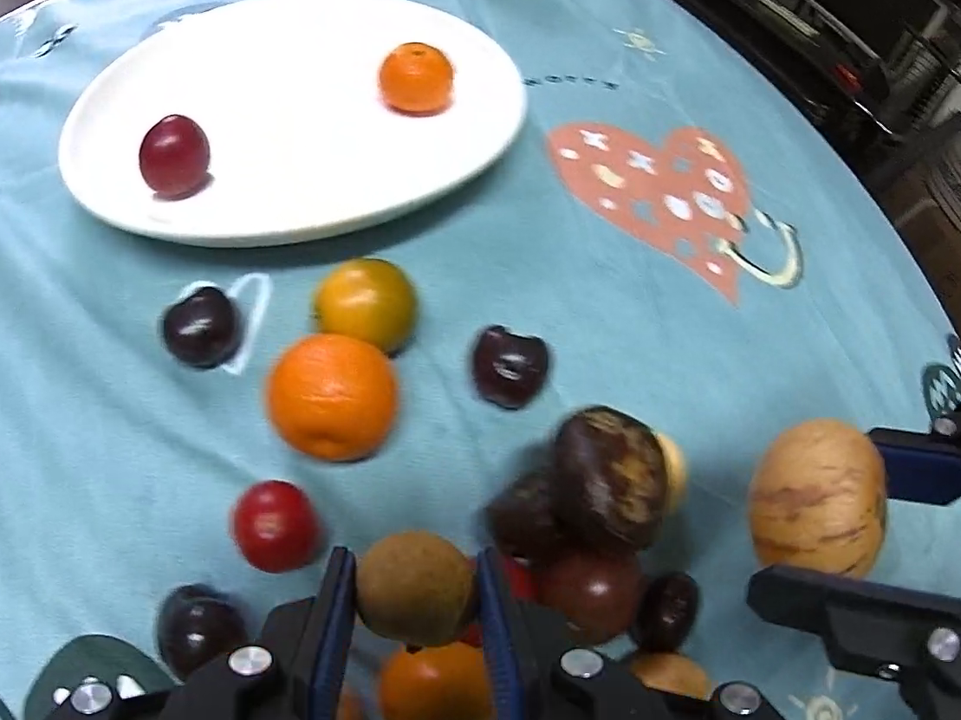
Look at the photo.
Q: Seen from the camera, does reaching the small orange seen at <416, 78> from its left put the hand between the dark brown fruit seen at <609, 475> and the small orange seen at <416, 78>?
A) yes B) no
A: B
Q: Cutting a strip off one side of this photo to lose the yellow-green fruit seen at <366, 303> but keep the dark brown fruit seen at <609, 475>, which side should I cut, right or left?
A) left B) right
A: A
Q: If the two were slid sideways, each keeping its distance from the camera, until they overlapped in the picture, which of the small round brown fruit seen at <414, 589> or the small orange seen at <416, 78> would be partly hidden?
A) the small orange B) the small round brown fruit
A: A
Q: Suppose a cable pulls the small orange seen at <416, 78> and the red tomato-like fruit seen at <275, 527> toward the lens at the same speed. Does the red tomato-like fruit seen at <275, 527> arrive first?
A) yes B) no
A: A
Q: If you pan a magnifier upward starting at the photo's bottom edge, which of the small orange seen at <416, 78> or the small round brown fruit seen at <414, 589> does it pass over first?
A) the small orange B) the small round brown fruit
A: B
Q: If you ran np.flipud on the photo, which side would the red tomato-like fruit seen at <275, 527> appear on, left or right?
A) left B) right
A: A
